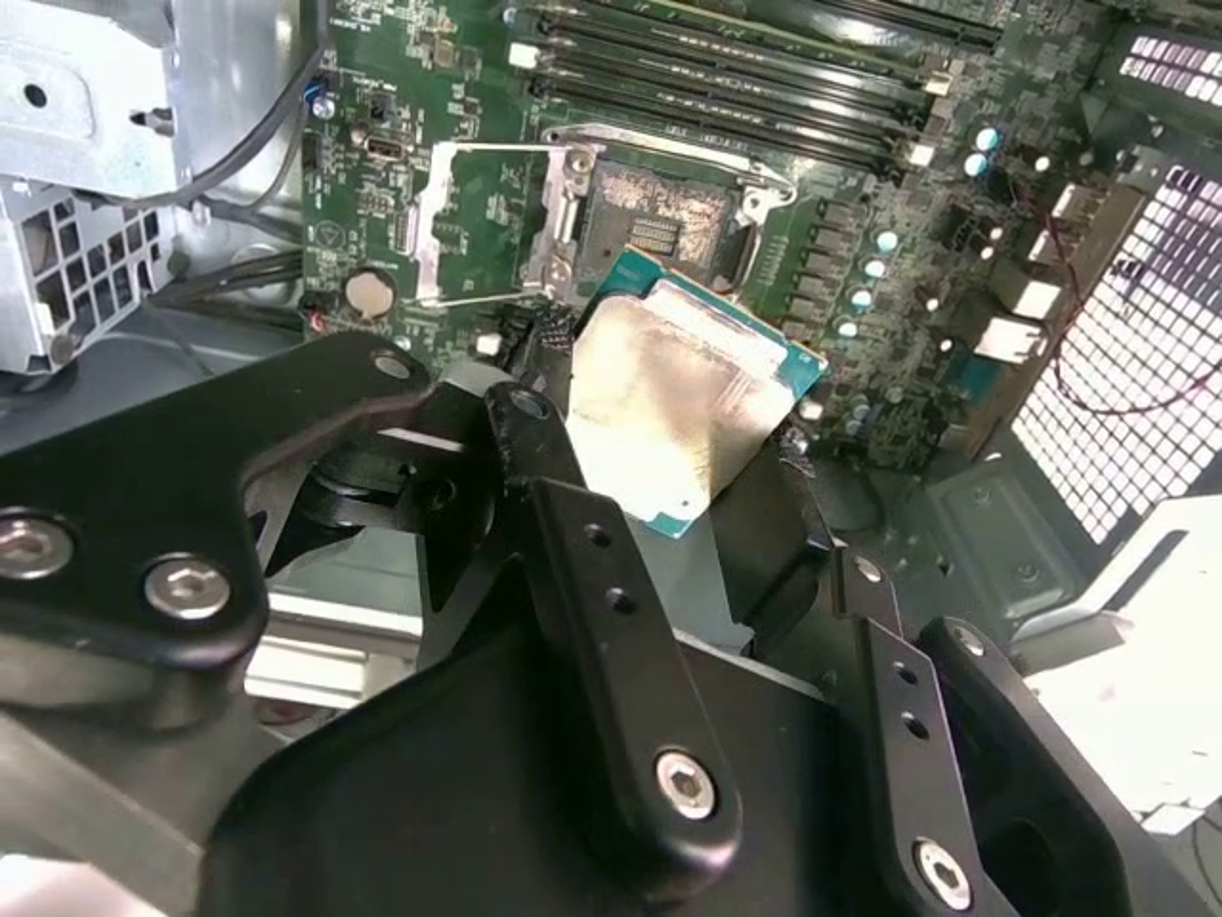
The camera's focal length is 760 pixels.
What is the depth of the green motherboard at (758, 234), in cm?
31.1
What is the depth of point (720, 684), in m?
0.083
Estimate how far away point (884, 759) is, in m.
0.075
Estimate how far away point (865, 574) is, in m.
0.114
